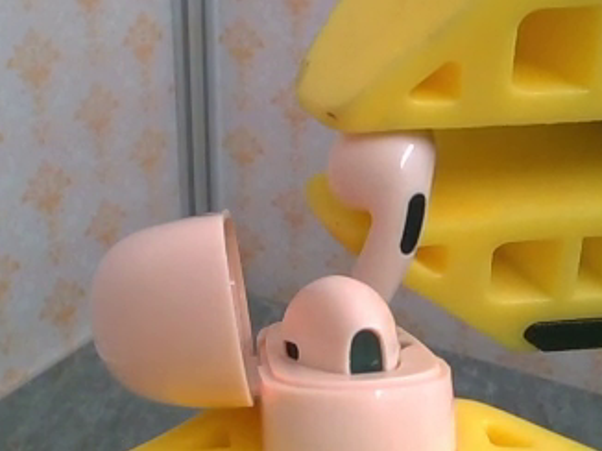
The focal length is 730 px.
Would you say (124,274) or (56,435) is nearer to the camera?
(124,274)

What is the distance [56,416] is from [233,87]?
1.287ft

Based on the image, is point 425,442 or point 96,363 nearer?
point 425,442

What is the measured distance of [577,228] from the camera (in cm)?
9.5

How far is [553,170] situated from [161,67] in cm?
75.0

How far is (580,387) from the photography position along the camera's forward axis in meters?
0.74

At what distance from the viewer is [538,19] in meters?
0.09

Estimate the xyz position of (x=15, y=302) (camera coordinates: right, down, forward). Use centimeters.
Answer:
(-26.7, 7.1, 70.7)

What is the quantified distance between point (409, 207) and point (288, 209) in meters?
0.77

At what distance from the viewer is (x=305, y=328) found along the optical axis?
7.6cm

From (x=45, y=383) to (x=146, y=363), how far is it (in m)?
0.68

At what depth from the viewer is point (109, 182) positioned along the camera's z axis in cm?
78.2

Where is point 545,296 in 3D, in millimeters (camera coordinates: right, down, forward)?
(35, 10, 102)

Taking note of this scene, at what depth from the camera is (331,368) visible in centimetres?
7.2

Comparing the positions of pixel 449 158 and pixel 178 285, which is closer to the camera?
pixel 178 285

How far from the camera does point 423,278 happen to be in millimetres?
98

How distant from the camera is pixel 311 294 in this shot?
0.252 feet

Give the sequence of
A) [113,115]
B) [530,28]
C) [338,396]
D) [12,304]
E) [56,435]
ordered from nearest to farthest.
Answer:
[338,396], [530,28], [56,435], [12,304], [113,115]

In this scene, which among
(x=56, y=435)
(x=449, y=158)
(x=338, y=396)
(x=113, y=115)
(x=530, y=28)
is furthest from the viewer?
(x=113, y=115)

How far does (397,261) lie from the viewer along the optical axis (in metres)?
0.09

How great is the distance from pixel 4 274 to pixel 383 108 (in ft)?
2.19

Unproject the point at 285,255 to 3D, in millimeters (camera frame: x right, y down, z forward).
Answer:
(-17, 36, 879)
